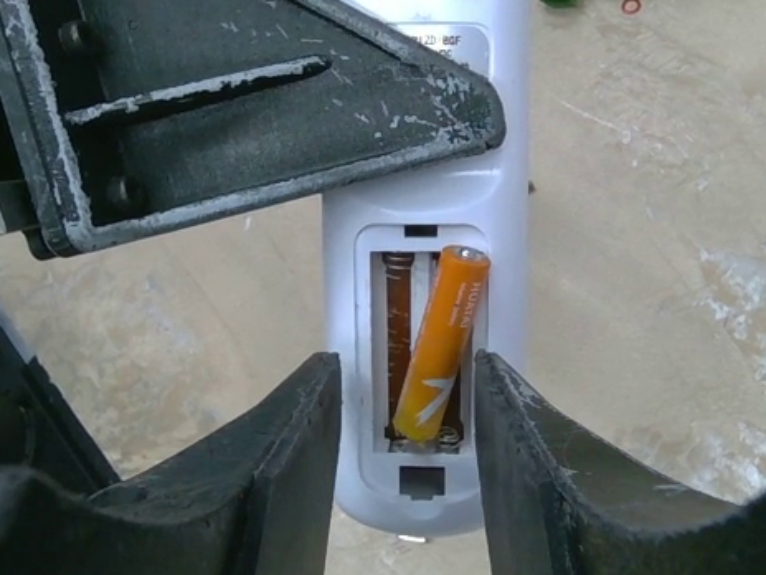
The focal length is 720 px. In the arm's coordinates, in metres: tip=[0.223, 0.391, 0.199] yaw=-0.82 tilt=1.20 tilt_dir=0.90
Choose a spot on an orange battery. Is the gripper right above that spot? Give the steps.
Orange battery: at (444, 329)
Spot straight below the gripper: (408, 373)
Offset right in the picture ≈ 0.010 m
Offset up in the picture ≈ 0.007 m
Picture right, in the arm's axes = (cos(yaw), sin(yaw)) = (cos(-0.82), sin(-0.82)) = (0.682, -0.731)
Picture up, in the arm's axes = (-sin(yaw), cos(yaw)) = (0.731, 0.682)
Move = offset right * picture right + offset up * picture up = 0.010 * (0.682, -0.731) + 0.007 * (0.731, 0.682) = (0.012, -0.003) m
Target = tip + move = (0.223, 0.391) + (0.012, -0.003) = (0.235, 0.388) m
Distance to move = sqrt(0.012^2 + (-0.003)^2) = 0.012 m
Lined up (within 0.02 m)? 0.012 < 0.02, so yes
